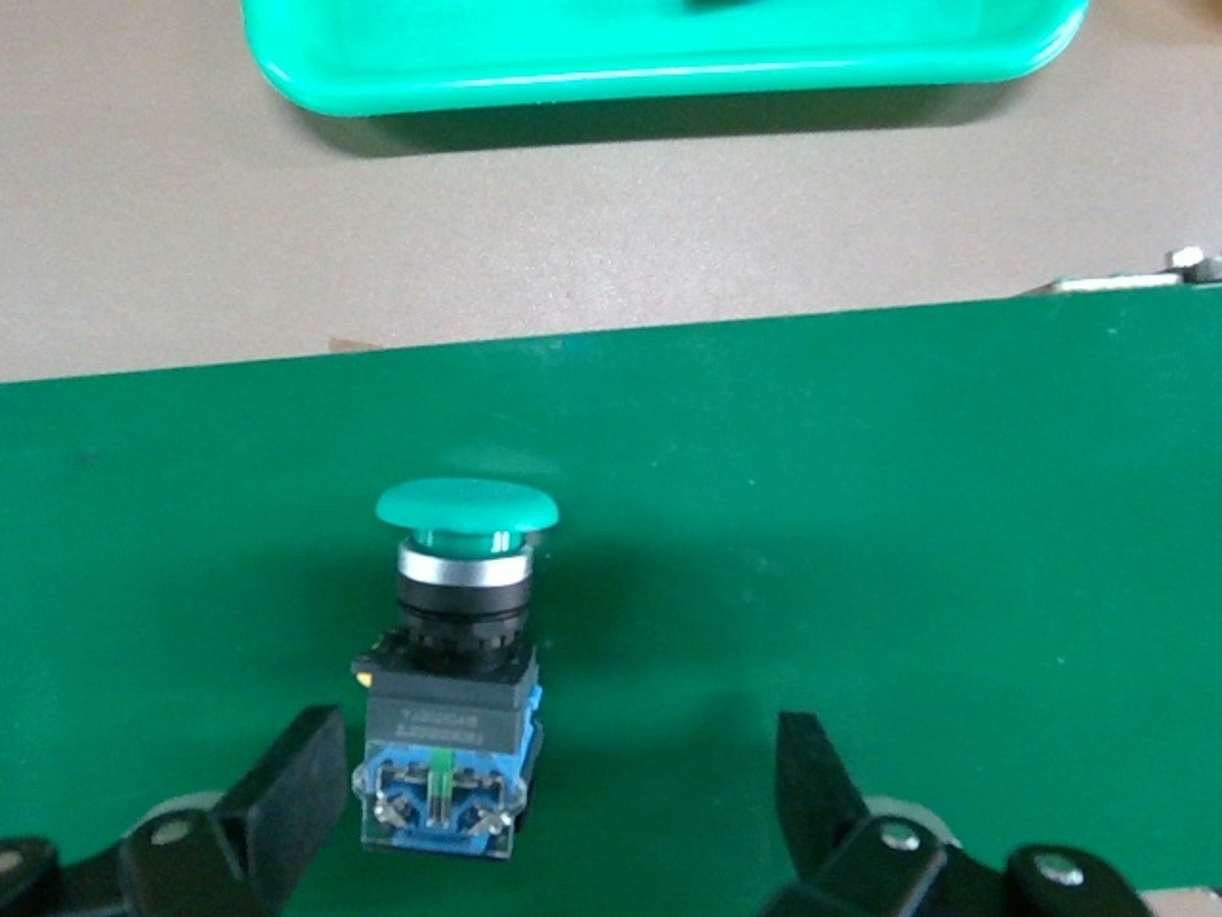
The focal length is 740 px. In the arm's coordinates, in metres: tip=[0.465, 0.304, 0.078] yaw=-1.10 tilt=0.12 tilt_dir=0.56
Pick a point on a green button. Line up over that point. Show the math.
Green button: at (451, 719)
Going straight down, the gripper lands at: (571, 710)
Error right in the image ≈ -0.021 m
Error up in the image ≈ 0.010 m
Image right, in the arm's axes = (cos(yaw), sin(yaw)) = (cos(-1.10), sin(-1.10)) = (0.454, -0.891)
Image up, in the arm's axes = (-sin(yaw), cos(yaw)) = (0.891, 0.454)
Move = error right × image right + error up × image up = -0.021 × (0.454, -0.891) + 0.010 × (0.891, 0.454) = (-0.001, 0.023) m
Goal = tip + move = (0.465, 0.304) + (-0.001, 0.023) = (0.464, 0.327) m
Length of the move = √((-0.001)² + 0.023²) = 0.023 m
Lined up already (within 0.02 m)? 0.023 ≥ 0.02, so no
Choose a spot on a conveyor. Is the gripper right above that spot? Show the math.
Conveyor: at (919, 514)
Going straight down, the gripper lands at: (571, 710)
Error right in the image ≈ 0.085 m
Error up in the image ≈ 0.045 m
Image right, in the arm's axes = (cos(yaw), sin(yaw)) = (cos(-1.10), sin(-1.10)) = (0.454, -0.891)
Image up, in the arm's axes = (-sin(yaw), cos(yaw)) = (0.891, 0.454)
Move = error right × image right + error up × image up = 0.085 × (0.454, -0.891) + 0.045 × (0.891, 0.454) = (0.079, -0.055) m
Goal = tip + move = (0.465, 0.304) + (0.079, -0.055) = (0.544, 0.249) m
Length of the move = √(0.079² + (-0.055)²) = 0.096 m
Lined up (within 0.02 m)? 0.096 ≥ 0.02, so no
